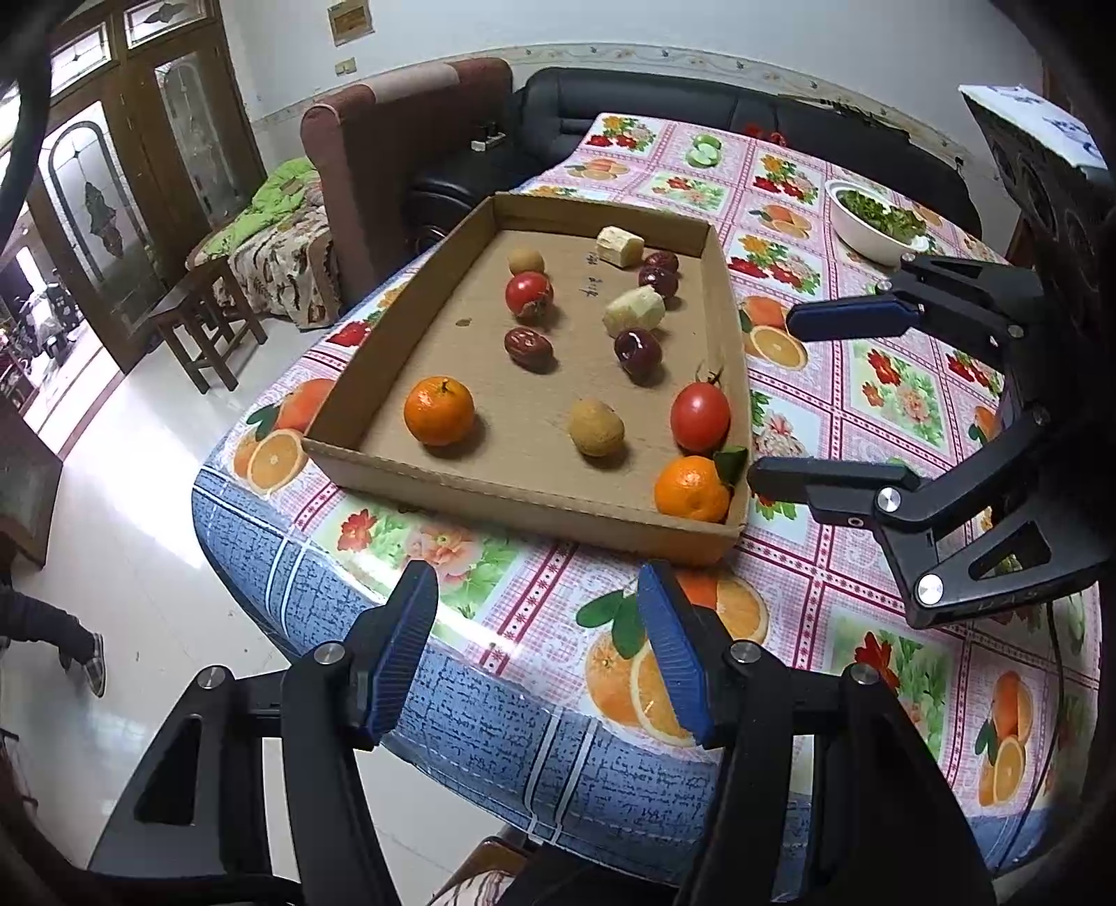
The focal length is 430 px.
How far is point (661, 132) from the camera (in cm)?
48.0
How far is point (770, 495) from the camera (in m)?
0.125
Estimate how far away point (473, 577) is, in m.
0.183
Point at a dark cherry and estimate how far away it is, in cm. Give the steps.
Pixel: (637, 347)
Endpoints: (621, 331), (654, 369)
Size in pixels = √((654 − 621)² + (369 − 331)²) = 50 px
Physical size ≈ 2.9 cm
Depth = focal length × physical size ÷ size in pixels = 430 × 2.9 ÷ 50 = 24.9 cm
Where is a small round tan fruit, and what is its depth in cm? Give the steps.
Pixel: (594, 429)
Endpoints: (595, 399), (595, 457)
Size in pixels = 457 − 399 = 58 px
Physical size ≈ 2.8 cm
Depth = focal length × physical size ÷ size in pixels = 430 × 2.8 ÷ 58 = 20.8 cm
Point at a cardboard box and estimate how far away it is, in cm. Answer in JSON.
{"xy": [517, 473], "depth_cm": 21.4}
